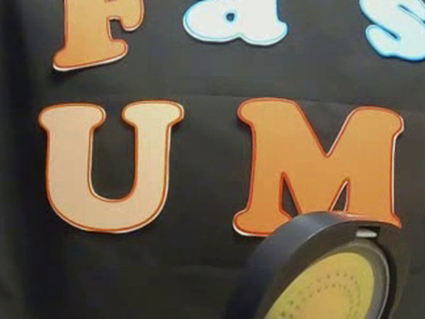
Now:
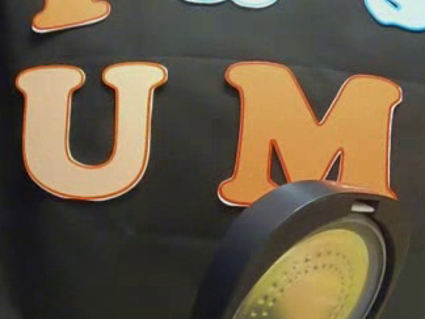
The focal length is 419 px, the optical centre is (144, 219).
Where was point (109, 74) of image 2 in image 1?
[128, 111]
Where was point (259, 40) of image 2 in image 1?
[268, 76]
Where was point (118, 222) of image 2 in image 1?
[140, 253]
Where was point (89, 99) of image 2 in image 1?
[110, 136]
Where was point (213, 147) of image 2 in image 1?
[227, 181]
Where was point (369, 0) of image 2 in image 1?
[370, 33]
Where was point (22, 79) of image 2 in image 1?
[45, 116]
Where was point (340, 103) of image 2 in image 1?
[345, 135]
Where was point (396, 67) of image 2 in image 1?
[397, 97]
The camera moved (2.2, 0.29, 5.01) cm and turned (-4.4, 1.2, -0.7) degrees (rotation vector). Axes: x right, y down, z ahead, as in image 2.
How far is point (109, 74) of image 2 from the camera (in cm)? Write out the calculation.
Same point in image 1: (128, 111)
Lens distortion: too large to triangulate
Depth ≈ 79.5 cm
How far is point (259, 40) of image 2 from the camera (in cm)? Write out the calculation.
Same point in image 1: (268, 76)
Lens distortion: too large to triangulate
Depth ≈ 74.9 cm
